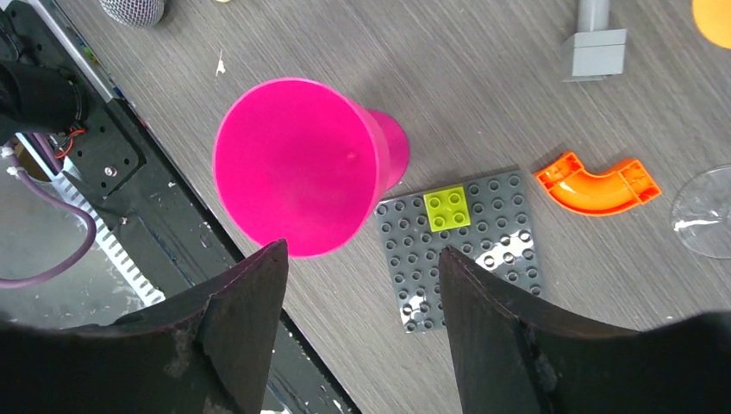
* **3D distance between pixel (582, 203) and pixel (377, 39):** 21 cm
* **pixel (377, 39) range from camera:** 31 cm
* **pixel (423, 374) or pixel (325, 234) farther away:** Pixel (423, 374)
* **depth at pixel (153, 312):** 8 cm
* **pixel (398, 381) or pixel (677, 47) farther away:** Pixel (398, 381)
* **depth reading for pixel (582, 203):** 29 cm
